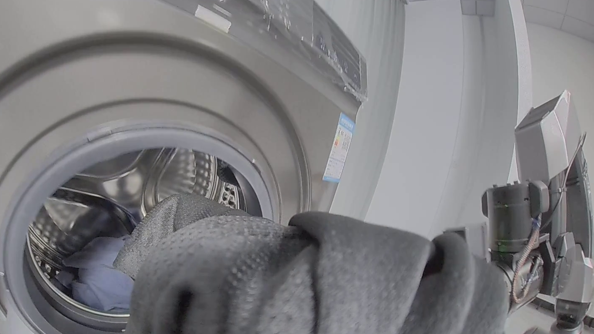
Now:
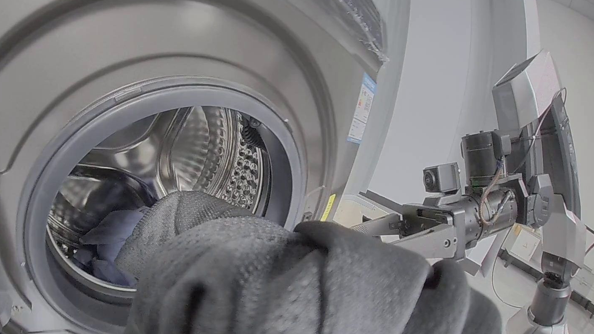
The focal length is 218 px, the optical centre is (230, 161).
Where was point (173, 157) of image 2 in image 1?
[159, 189]
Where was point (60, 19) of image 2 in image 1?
[48, 67]
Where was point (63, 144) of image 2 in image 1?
[44, 173]
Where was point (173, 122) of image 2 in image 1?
[161, 154]
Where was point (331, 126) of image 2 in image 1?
[305, 166]
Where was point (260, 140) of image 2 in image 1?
[234, 178]
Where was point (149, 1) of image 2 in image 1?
[124, 54]
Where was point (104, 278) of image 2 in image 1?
[80, 300]
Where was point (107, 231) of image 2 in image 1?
[90, 256]
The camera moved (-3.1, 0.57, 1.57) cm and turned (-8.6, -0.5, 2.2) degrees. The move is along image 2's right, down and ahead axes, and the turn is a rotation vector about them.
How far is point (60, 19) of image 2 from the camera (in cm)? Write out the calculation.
In image 1: (48, 67)
Lens distortion: too large to triangulate
Depth ≈ 9.7 cm
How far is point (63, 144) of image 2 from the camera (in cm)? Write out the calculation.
In image 1: (44, 173)
Lens distortion: too large to triangulate
Depth ≈ 12.2 cm
